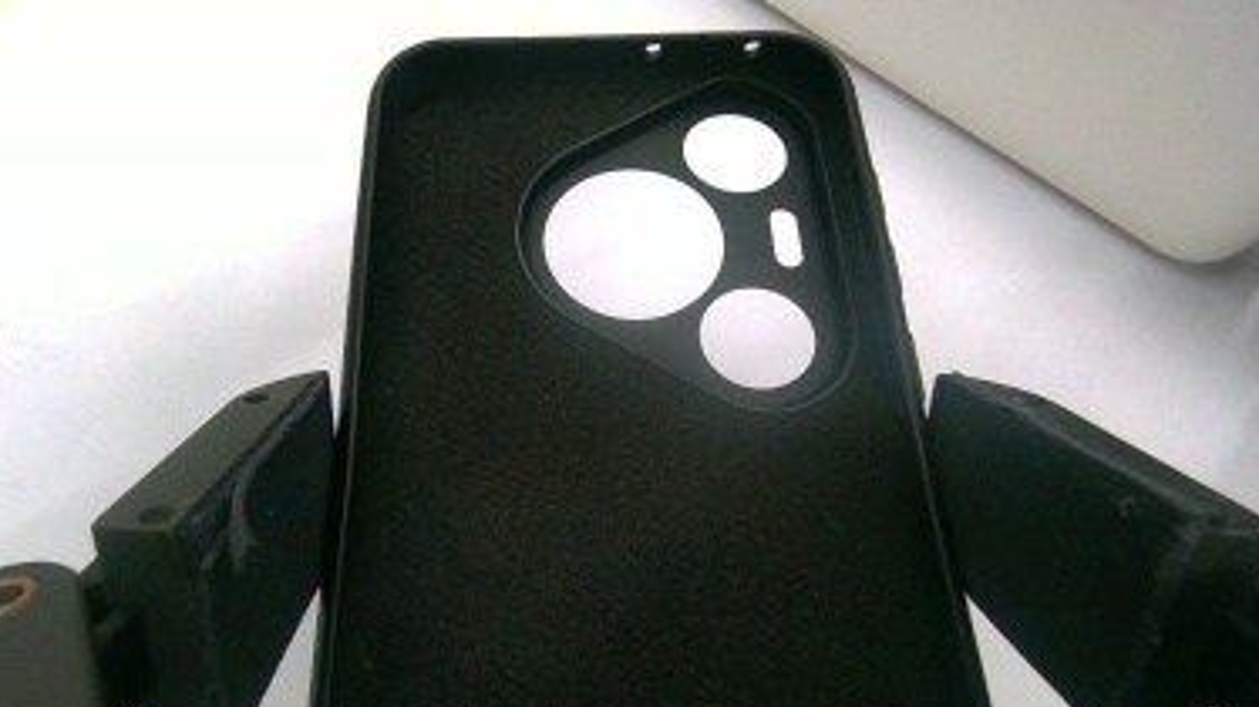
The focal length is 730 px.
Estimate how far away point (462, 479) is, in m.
0.09
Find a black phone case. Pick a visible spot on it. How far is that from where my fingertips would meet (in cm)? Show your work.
Where the fingertips would meet: pixel (617, 417), depth ≈ 11.2 cm
Black phone case: pixel (644, 624), depth ≈ 8.4 cm
Ahead = object depth − fingertip depth = 8.4 − 11.2 = -2.8 cm
Right of the fingertips ≈ 0.1 cm
Down from the fingertips ≈ 2.3 cm
Straight-line distance = √(ahead² + right² + down²) = √((-2.8)² + 0.1² + 2.3²) = 3.6 cm
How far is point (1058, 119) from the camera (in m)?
0.26
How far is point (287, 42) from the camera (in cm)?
27.3
